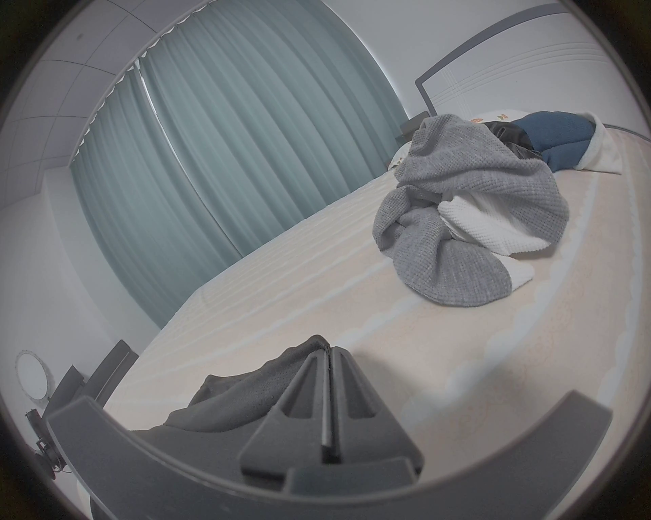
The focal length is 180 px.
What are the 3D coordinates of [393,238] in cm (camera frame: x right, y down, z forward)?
(8.8, -2.7, 21.6)

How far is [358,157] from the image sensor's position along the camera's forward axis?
115.8 cm

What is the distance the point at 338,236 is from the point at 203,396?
1.214 feet

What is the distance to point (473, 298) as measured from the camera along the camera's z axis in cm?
10.0

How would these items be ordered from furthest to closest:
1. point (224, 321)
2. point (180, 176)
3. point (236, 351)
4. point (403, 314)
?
point (180, 176)
point (224, 321)
point (236, 351)
point (403, 314)

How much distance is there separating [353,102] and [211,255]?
1.682 meters

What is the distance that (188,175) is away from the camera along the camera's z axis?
110.7cm

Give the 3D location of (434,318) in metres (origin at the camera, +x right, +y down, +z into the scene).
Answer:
(0.082, 0.043, 0.115)

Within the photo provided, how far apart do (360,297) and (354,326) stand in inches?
1.50

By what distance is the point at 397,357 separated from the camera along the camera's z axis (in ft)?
0.349

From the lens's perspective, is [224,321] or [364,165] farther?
[364,165]

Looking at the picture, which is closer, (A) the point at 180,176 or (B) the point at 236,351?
(B) the point at 236,351

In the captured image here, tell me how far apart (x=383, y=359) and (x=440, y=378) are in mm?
42

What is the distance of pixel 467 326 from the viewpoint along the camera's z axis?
93mm

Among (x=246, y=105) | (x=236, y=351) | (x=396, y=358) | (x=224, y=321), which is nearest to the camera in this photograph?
(x=396, y=358)

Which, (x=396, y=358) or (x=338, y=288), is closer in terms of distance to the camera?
(x=396, y=358)

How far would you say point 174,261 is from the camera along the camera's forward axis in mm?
1380

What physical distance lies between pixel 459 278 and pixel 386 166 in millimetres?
1354

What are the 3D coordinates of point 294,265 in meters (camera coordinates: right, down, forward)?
(-0.070, 0.012, 0.398)

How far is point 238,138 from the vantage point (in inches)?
41.09

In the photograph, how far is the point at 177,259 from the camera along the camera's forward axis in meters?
1.372

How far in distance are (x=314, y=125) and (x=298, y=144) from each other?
185mm

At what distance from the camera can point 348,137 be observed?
110.2 cm
